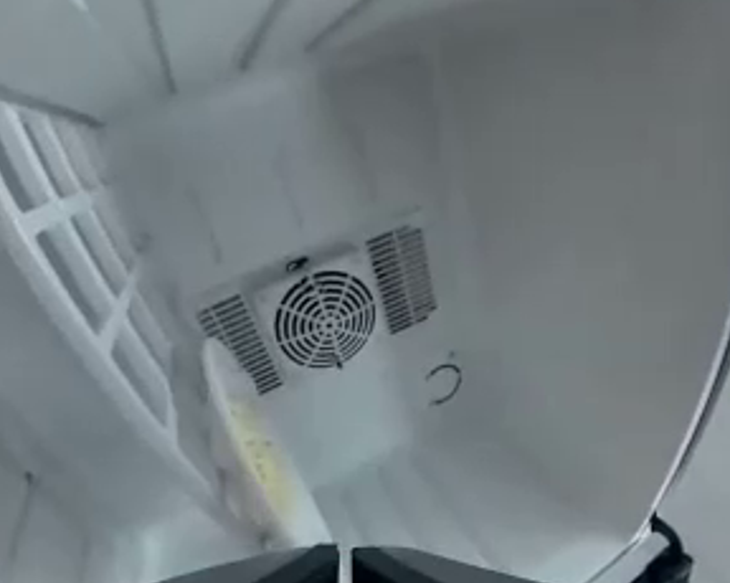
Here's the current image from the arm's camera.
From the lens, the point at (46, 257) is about 0.078 m away.
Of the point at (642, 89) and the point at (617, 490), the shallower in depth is the point at (642, 89).
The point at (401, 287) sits 0.318 m from the camera.
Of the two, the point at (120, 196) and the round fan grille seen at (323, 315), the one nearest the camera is the point at (120, 196).
